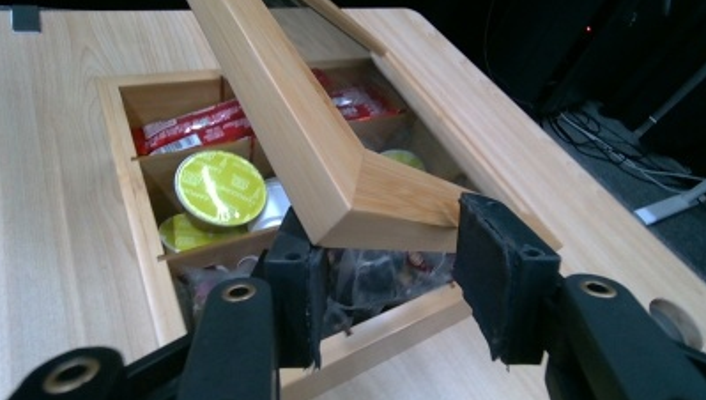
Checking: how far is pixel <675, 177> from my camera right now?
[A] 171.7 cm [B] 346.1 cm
A

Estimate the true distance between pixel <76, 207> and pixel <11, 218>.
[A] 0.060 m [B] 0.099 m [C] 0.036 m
C

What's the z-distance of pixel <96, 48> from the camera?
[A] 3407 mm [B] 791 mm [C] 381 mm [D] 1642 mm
C

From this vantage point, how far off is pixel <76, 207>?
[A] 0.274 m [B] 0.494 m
A

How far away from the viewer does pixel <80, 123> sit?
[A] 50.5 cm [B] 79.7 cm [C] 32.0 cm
C

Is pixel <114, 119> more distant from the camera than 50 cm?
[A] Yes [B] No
B

